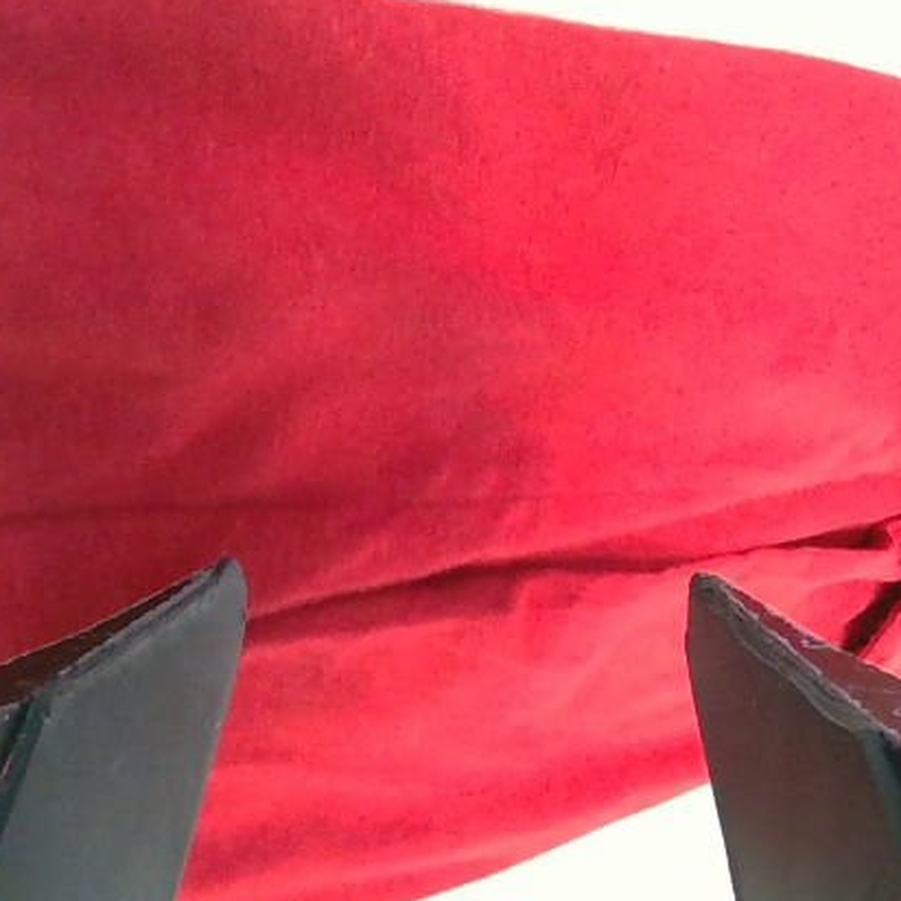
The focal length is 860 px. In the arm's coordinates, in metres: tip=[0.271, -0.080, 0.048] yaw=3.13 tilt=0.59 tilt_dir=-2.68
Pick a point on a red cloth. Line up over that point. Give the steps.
Red cloth: at (495, 326)
Where the gripper would land: (381, 490)
Gap right in the picture ≈ 0.026 m
Gap up in the picture ≈ 0.029 m
Picture right, in the arm's axes = (cos(yaw), sin(yaw)) = (cos(3.13), sin(3.13)) = (-1.000, 0.012)
Picture up, in the arm's axes = (-sin(yaw), cos(yaw)) = (-0.012, -1.000)
Move = gap right × picture right + gap up × picture up = 0.026 × (-1.000, 0.012) + 0.029 × (-0.012, -1.000) = (-0.026, -0.029) m
New position = tip + move = (0.271, -0.080) + (-0.026, -0.029) = (0.245, -0.109) m
Length of the move = √((-0.026)² + (-0.029)²) = 0.039 m
Lined up to begin with (within 0.02 m)? 0.039 ≥ 0.02, so no
